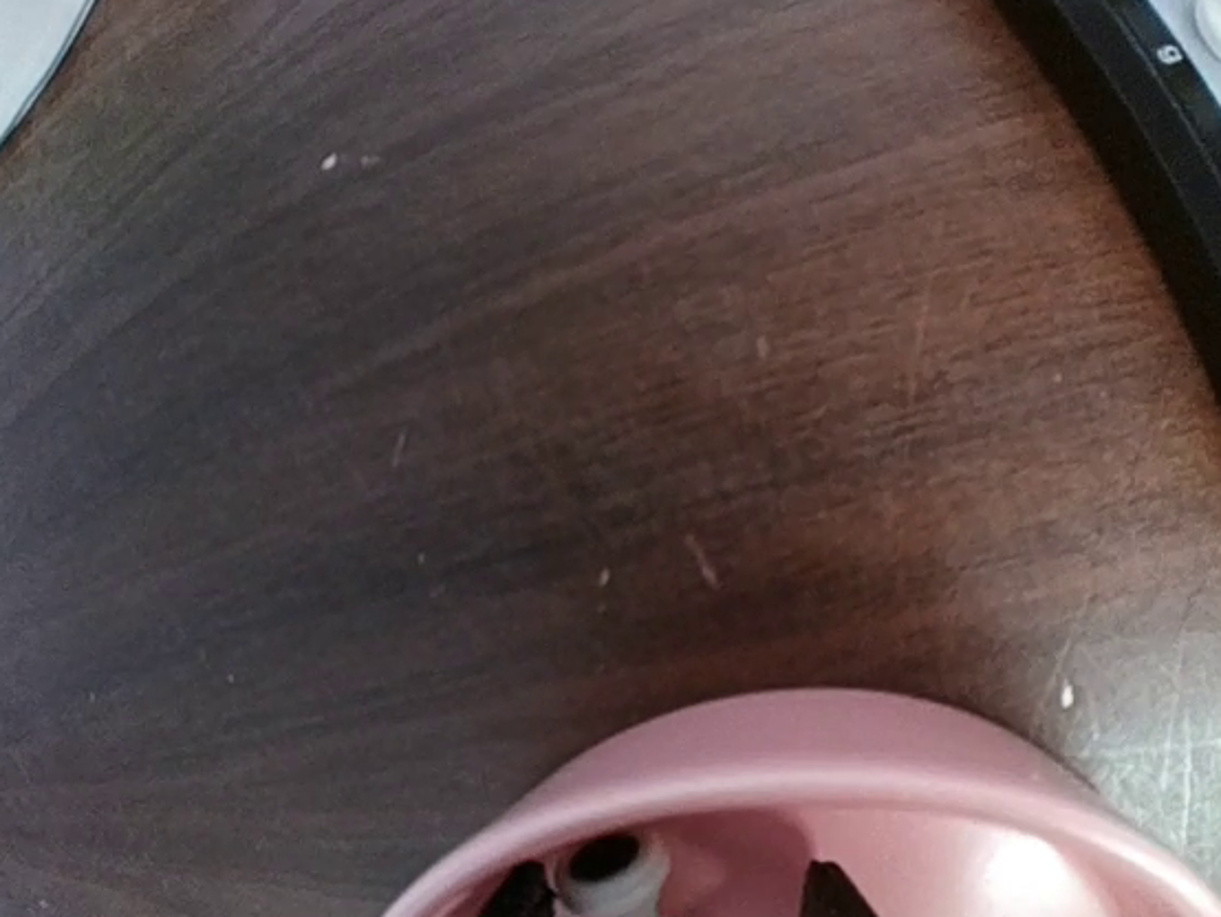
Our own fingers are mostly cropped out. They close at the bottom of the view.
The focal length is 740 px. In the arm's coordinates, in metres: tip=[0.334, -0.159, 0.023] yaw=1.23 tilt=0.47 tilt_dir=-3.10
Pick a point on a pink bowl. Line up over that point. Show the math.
Pink bowl: at (1034, 909)
Going straight down, the gripper lands at: (682, 885)
Gap right in the image ≈ 0.051 m
Gap up in the image ≈ -0.003 m
Image right, in the arm's axes = (cos(yaw), sin(yaw)) = (cos(1.23), sin(1.23)) = (0.334, 0.942)
Image up, in the arm's axes = (-sin(yaw), cos(yaw)) = (-0.942, 0.334)
Move = gap right * image right + gap up * image up = 0.051 * (0.334, 0.942) + (-0.003) * (-0.942, 0.334) = (0.020, 0.047) m
Target = tip + move = (0.334, -0.159) + (0.020, 0.047) = (0.354, -0.112) m
Distance to move = sqrt(0.020^2 + 0.047^2) = 0.051 m
Lined up before moving (within 0.02 m)? 0.051 >= 0.02, so no
